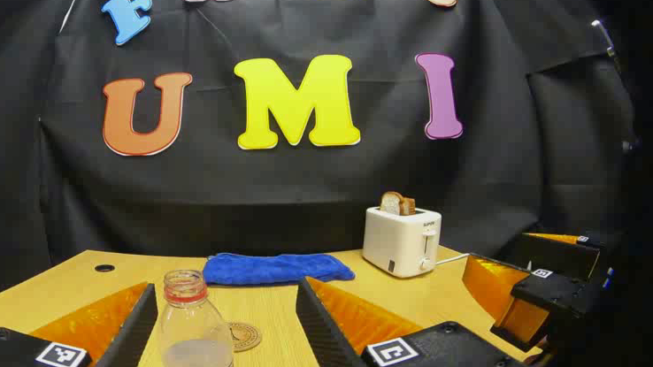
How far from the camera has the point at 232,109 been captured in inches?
28.28

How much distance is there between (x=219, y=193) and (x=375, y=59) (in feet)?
2.146

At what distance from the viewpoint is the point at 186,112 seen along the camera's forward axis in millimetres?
690

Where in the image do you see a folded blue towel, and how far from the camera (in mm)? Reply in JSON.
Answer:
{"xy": [276, 268], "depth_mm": 619}

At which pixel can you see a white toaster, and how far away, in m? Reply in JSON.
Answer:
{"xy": [402, 241], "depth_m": 0.574}

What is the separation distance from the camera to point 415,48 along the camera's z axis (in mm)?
821

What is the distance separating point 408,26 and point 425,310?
92.7cm

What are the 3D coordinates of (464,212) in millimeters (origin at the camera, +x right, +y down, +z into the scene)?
(445, 104, 817)

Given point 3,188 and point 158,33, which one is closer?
point 3,188

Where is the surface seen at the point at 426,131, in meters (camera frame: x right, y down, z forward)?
(0.318, -0.171, 0.830)

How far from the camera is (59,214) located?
0.577 metres

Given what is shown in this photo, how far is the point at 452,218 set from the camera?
0.825m

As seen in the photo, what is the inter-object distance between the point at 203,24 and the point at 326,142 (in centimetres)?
58.0

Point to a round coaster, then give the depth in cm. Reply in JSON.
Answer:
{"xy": [245, 336], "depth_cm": 39.4}

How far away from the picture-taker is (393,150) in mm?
820

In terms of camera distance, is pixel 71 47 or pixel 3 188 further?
pixel 71 47

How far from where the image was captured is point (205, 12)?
700mm

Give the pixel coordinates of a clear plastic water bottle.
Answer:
(197, 347)

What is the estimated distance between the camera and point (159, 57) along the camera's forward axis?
68.6 cm

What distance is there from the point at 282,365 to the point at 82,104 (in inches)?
37.90
